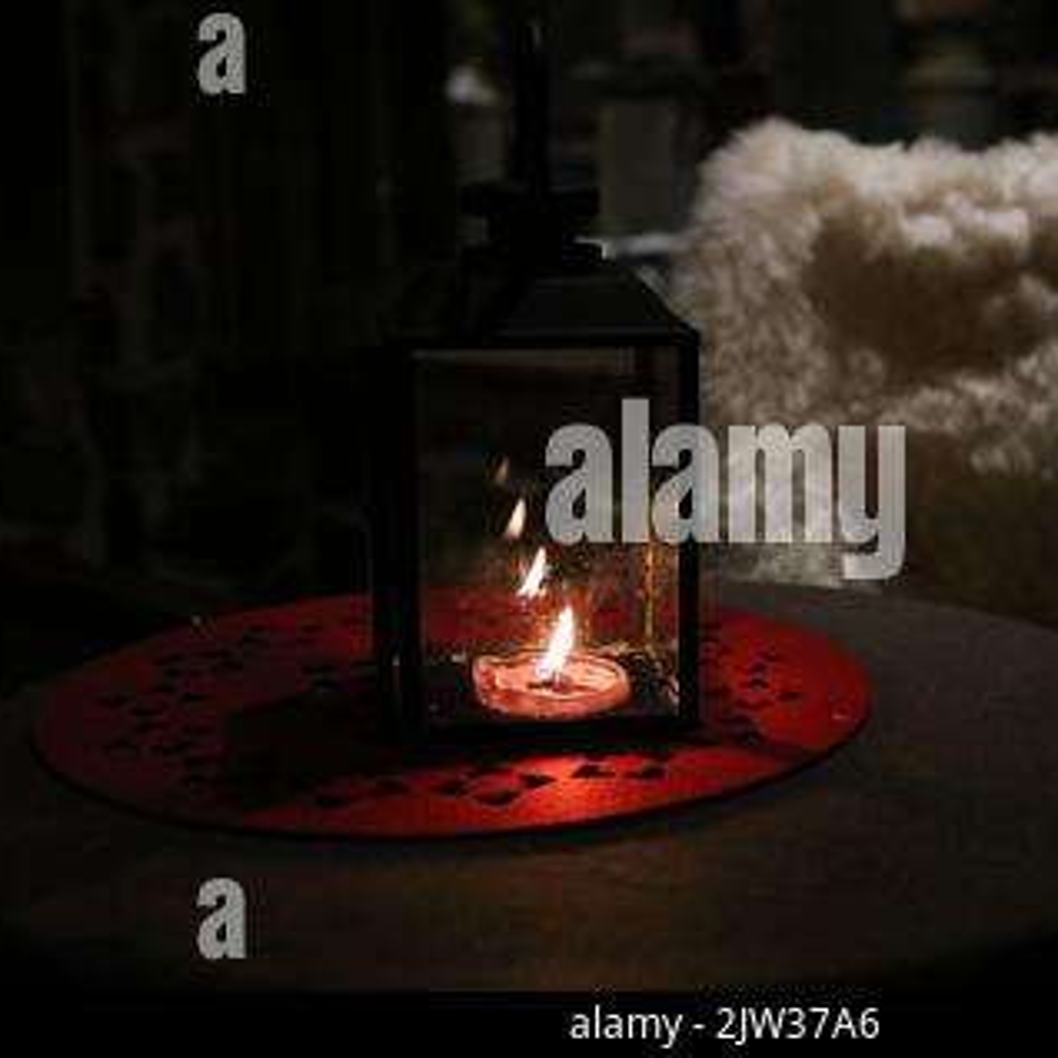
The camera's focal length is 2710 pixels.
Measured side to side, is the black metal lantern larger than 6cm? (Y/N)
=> Y
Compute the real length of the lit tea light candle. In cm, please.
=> Maybe 6.7cm.
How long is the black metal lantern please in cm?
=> 29.4cm end to end.
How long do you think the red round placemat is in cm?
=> 35.0cm, roughly.
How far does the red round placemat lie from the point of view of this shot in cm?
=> About 112.4cm from the camera.
